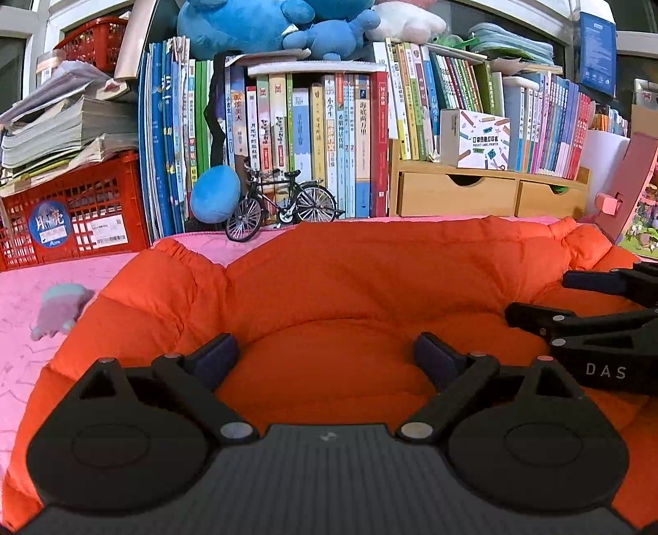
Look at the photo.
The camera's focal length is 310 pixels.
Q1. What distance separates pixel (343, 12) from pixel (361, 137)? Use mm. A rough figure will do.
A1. 211 mm

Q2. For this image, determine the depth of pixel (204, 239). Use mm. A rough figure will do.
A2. 389 mm

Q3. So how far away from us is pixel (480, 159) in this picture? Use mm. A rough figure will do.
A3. 434 mm

